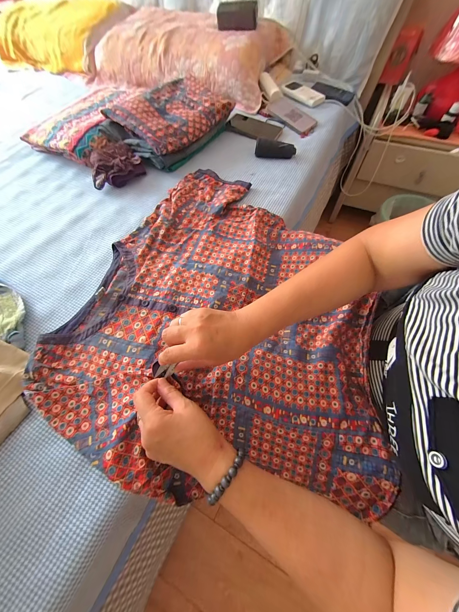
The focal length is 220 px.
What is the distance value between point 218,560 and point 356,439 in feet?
2.065

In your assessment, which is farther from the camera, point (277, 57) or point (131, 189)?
point (277, 57)

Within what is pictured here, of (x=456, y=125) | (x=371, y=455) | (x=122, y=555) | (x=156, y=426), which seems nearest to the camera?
(x=156, y=426)

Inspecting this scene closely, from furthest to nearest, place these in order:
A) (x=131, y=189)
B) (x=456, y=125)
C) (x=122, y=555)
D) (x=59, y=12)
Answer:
(x=59, y=12)
(x=456, y=125)
(x=131, y=189)
(x=122, y=555)

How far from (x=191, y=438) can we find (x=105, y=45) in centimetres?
133.2

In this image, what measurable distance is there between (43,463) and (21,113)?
1160mm

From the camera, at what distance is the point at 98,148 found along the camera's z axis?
0.575 metres

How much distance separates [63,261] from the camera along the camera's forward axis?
17.84 inches

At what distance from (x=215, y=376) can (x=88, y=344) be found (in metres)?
0.219

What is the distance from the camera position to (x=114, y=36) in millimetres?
777

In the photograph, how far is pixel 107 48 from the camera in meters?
0.813

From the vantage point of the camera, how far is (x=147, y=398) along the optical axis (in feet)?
0.858

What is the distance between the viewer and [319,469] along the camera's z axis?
31.1 centimetres

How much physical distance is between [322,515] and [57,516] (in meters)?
0.394

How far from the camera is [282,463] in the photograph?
327mm

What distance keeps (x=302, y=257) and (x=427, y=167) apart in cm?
82.6

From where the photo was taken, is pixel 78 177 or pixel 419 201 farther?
pixel 419 201

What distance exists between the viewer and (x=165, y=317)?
382mm

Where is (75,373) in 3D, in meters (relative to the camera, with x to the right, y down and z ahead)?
(-0.243, 0.106, 0.342)

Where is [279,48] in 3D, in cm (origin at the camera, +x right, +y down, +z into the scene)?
(18.3, -95.0, 79.9)

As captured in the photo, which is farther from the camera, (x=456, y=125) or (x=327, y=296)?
(x=456, y=125)

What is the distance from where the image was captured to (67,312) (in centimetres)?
39.5

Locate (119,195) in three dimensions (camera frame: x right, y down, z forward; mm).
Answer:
(-285, -286, 562)
